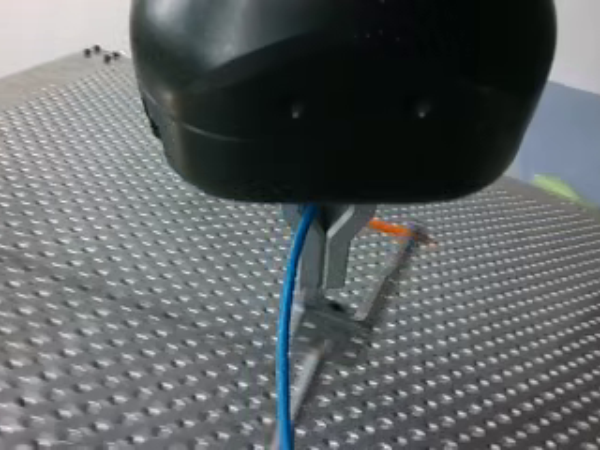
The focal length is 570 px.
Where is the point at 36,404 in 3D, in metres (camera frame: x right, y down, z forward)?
(-0.135, 0.092, 0.286)

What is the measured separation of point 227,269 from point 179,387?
134mm

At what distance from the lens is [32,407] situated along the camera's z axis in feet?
0.93

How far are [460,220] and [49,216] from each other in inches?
17.23

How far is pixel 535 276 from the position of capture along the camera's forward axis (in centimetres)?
58.6

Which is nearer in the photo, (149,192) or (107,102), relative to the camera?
(149,192)

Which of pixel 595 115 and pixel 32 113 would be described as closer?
pixel 32 113

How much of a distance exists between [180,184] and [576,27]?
3.514 feet

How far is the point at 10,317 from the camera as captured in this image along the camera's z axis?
33.3cm

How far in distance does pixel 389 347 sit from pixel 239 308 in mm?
112

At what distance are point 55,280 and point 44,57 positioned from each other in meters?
1.17

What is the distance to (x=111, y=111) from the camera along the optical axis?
0.66m

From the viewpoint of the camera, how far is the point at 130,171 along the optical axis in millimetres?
539

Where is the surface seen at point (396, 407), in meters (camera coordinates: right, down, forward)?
(0.061, 0.115, 0.360)

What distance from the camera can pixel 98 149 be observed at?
56.0 cm

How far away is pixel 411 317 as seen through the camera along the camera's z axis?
1.501 ft

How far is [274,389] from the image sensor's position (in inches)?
13.55

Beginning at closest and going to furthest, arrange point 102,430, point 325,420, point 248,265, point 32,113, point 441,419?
1. point 102,430
2. point 325,420
3. point 441,419
4. point 248,265
5. point 32,113

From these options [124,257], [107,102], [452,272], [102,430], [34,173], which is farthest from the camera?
[107,102]

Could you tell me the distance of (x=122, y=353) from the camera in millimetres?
333

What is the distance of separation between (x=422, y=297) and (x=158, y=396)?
0.26m

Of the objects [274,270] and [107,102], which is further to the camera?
[107,102]

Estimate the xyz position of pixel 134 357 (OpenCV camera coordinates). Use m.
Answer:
(-0.098, 0.078, 0.333)
